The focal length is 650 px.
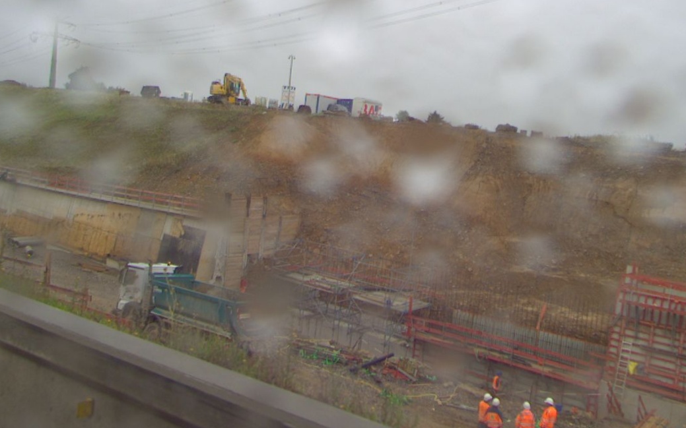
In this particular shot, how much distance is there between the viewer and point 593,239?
2068 inches

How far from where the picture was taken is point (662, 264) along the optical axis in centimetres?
4855

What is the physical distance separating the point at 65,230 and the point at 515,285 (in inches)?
1634

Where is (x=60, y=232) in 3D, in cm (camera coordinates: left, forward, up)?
(2685, 6263, -162)

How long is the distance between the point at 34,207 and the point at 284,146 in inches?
1043

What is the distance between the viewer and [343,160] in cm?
6485

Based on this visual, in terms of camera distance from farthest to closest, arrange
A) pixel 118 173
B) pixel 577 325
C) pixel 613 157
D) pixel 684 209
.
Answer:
pixel 118 173
pixel 613 157
pixel 684 209
pixel 577 325

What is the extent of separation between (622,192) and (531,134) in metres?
13.4

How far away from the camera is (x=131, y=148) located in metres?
71.0

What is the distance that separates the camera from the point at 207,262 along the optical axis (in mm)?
50294

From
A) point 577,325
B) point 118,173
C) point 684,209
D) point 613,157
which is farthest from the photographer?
point 118,173

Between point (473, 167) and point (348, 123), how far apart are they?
15.7 m

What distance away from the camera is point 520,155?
201ft

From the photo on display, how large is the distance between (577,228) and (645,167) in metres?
9.25

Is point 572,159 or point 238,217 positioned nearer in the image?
point 238,217

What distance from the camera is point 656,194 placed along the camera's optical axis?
54.1m

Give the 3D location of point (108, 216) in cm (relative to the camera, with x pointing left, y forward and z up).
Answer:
(2072, 5817, -16)

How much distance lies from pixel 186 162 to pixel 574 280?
1445 inches

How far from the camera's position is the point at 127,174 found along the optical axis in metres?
64.8

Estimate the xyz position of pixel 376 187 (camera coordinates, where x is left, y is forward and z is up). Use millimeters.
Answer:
(-3235, 62920, 2473)

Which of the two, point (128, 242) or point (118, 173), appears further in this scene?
point (118, 173)

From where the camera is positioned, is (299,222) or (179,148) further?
(179,148)

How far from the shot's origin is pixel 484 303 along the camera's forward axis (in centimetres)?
4280
